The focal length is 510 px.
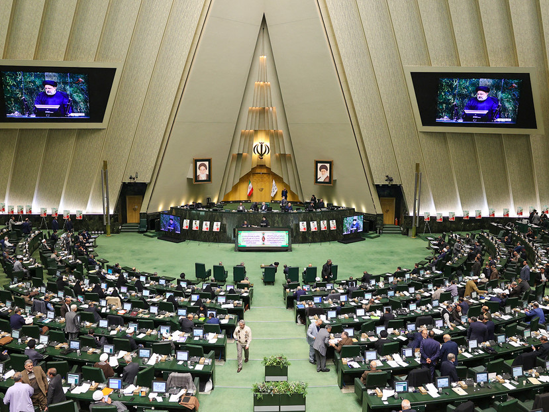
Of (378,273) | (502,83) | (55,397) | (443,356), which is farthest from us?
(502,83)

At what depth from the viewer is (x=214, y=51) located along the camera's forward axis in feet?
101

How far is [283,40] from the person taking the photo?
105ft

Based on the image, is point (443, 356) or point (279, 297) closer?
point (443, 356)

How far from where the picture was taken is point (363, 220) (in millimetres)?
32425

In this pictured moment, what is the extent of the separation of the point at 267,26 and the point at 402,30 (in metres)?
9.22

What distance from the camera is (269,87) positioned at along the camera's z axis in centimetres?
3597

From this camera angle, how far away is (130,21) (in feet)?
92.8

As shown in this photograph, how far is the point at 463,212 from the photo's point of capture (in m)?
33.2

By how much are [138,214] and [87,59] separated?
10.8 m

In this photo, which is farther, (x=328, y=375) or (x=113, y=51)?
(x=113, y=51)

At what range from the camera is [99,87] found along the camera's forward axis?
29290 mm

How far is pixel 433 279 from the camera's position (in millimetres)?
18331

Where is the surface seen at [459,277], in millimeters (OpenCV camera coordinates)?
(7246, 2818, 19906)

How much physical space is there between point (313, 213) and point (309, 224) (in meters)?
0.70

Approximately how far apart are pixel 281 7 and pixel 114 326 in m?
23.6

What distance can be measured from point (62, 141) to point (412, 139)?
849 inches

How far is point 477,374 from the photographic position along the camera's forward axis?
10.6 metres

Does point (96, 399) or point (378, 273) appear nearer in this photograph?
point (96, 399)

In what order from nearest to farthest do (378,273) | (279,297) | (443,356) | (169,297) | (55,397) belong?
(55,397) < (443,356) < (169,297) < (279,297) < (378,273)

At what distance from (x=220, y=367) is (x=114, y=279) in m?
8.05

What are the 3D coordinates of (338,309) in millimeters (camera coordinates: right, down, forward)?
(1889, 3049, 14899)

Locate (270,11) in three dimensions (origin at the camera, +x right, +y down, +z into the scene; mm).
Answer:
(-252, -12329, 32093)
